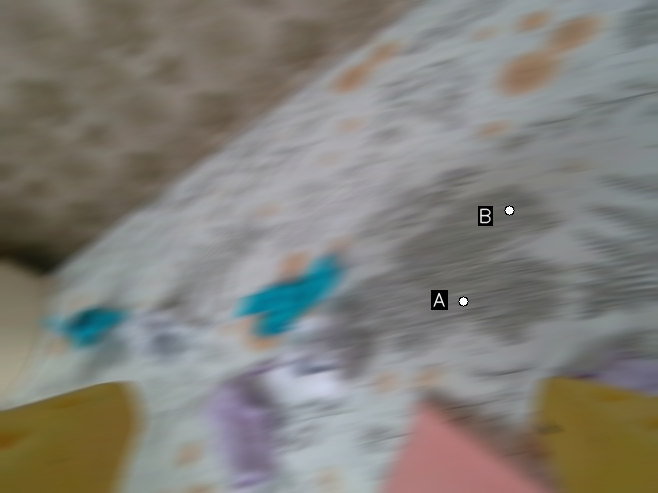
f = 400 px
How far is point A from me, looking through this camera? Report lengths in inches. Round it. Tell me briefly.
Point A sits 10 inches from the camera.

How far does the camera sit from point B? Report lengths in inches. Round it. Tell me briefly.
The camera is separated from point B by 10 inches.

